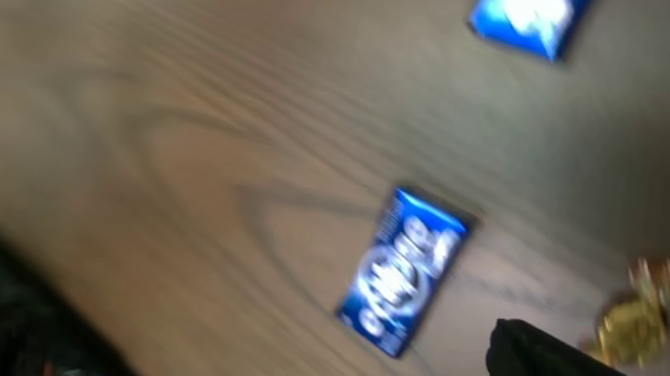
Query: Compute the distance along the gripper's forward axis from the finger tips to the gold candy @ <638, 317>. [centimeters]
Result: Around 6.5 cm
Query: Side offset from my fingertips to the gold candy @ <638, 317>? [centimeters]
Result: 14.1 cm right
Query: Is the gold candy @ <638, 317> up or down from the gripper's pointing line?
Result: Down
